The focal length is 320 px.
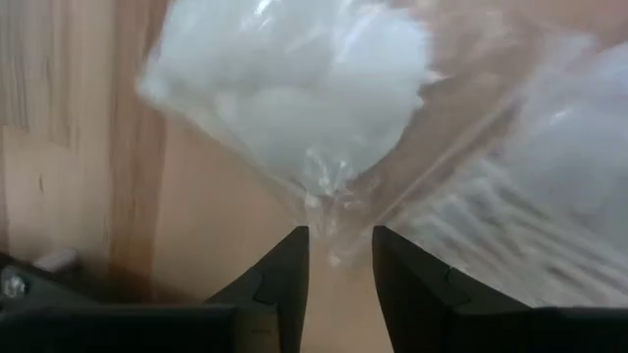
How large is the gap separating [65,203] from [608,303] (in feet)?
0.698

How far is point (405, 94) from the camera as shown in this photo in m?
0.102

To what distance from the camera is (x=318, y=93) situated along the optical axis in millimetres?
108

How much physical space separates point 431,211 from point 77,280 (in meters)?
0.169

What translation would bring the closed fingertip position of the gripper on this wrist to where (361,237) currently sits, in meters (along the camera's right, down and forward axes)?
(0.007, 0.003, 0.011)

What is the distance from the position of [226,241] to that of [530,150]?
0.116m

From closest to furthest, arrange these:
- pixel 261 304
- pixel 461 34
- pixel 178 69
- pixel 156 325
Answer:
pixel 156 325, pixel 261 304, pixel 461 34, pixel 178 69

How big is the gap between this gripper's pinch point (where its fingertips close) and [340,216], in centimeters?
1.2

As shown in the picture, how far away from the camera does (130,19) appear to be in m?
0.118

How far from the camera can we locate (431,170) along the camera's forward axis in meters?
0.108

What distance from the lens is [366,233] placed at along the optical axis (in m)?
0.120

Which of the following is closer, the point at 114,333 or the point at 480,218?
the point at 114,333

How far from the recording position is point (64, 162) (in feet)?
0.472

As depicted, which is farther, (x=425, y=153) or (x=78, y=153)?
(x=78, y=153)

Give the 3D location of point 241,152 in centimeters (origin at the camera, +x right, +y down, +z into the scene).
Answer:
(-2.8, -1.0, 12.2)

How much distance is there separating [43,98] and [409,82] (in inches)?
6.00

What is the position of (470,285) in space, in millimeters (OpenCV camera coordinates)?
(32, 22, 65)

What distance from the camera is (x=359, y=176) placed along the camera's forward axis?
0.374ft

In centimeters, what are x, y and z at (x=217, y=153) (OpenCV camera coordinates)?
(-3.9, -1.0, 12.5)

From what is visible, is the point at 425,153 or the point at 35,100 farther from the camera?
the point at 35,100

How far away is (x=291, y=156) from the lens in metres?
0.117

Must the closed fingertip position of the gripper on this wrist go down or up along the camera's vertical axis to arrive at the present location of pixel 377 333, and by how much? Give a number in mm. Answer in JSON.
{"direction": "down", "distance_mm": 45}

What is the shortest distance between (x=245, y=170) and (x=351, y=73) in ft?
0.177

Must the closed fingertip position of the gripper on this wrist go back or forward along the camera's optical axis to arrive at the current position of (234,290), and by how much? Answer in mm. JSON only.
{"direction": "back", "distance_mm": 47}

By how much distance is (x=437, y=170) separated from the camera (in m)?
0.108

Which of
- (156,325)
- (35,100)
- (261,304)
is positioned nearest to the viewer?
(156,325)

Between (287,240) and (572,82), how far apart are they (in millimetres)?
92
